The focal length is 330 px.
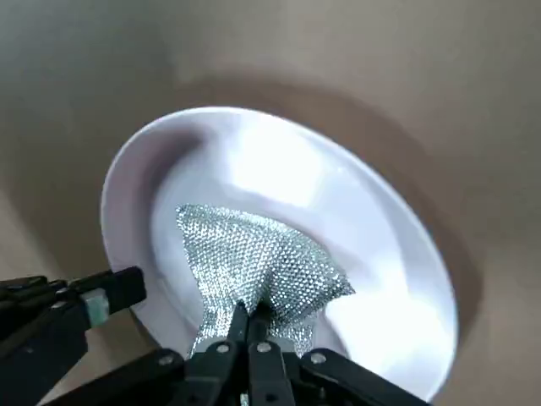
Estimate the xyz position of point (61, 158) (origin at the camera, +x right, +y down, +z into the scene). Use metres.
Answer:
(-0.138, -0.030, 0.213)

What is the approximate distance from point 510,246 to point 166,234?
6.72 inches

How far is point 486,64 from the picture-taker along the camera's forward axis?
0.100m

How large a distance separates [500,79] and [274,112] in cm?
7.9

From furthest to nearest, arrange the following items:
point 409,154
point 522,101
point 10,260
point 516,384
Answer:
point 10,260, point 516,384, point 409,154, point 522,101

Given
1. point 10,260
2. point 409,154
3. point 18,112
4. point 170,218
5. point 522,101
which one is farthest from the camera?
point 10,260

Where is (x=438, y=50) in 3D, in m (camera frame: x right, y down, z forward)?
(0.053, -0.049, 0.104)

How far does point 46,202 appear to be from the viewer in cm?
24.4

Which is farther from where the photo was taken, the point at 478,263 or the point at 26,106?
the point at 26,106

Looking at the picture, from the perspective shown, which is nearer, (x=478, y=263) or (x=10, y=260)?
(x=478, y=263)

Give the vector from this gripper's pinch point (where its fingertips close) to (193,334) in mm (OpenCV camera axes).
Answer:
(-45, 34, 67)

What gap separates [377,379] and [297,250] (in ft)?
0.202

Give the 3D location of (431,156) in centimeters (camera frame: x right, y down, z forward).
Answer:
(5.8, -1.8, 11.8)

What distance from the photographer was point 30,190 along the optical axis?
0.808 ft

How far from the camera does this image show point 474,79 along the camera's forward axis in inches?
4.06

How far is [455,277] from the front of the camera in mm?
133

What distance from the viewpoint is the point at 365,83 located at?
0.117 metres

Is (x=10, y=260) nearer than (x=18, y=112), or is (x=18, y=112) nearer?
(x=18, y=112)

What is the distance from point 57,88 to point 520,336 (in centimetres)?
26.1

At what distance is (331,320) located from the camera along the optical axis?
0.171 metres

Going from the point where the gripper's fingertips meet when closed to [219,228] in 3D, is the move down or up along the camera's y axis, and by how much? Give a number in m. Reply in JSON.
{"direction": "up", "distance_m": 0.043}

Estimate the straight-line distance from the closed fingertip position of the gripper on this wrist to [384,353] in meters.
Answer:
0.068

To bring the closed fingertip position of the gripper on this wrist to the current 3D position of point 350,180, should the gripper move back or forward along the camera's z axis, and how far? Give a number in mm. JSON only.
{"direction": "back", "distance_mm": 23}

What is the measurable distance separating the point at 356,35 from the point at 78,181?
0.634ft

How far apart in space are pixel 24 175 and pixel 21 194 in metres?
0.024

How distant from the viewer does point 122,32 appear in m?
0.152

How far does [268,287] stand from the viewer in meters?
0.144
